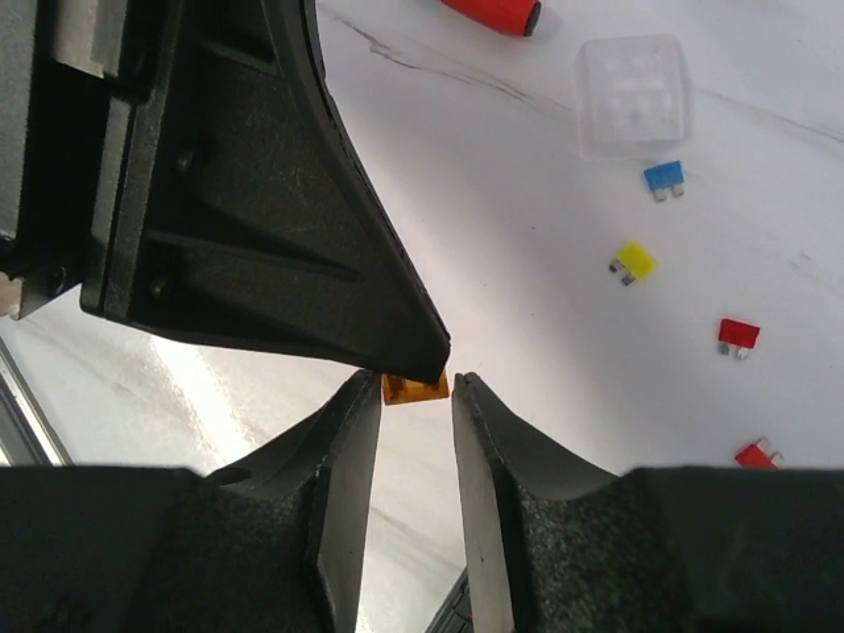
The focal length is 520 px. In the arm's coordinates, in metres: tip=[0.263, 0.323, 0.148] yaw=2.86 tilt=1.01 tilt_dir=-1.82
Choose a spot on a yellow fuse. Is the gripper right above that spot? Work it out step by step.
Yellow fuse: at (631, 260)
Going straight down, the gripper lands at: (406, 382)
Gap right in the image ~ 0.110 m
Gap up in the image ~ 0.066 m
Image right, in the arm's axes = (cos(yaw), sin(yaw)) = (cos(2.86), sin(2.86)) = (-0.961, 0.278)
Image up, in the arm's axes = (-sin(yaw), cos(yaw)) = (-0.278, -0.961)
Move = gap right * image right + gap up * image up = 0.110 * (-0.961, 0.278) + 0.066 * (-0.278, -0.961) = (-0.124, -0.033) m
Target = tip + move = (0.263, 0.323) + (-0.124, -0.033) = (0.139, 0.290) m
Distance to move = sqrt((-0.124)**2 + (-0.033)**2) = 0.128 m
Lined up (within 0.02 m)? 0.128 >= 0.02, so no
